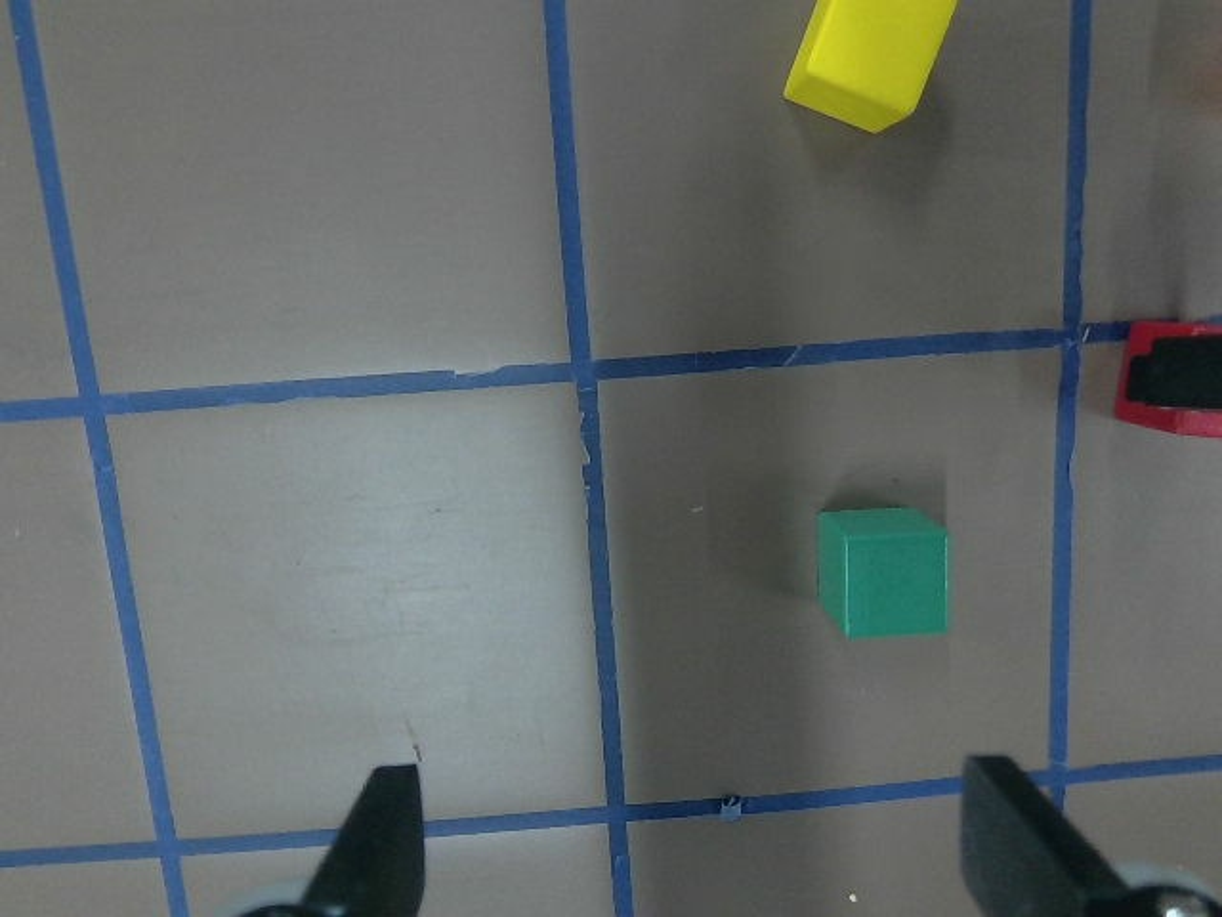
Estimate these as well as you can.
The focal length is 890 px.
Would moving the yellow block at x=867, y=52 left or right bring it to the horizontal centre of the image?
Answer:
left
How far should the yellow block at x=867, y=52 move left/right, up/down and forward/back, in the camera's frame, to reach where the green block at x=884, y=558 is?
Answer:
19 mm to the right, 214 mm down, 41 mm forward
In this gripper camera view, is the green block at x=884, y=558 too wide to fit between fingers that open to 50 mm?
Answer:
yes
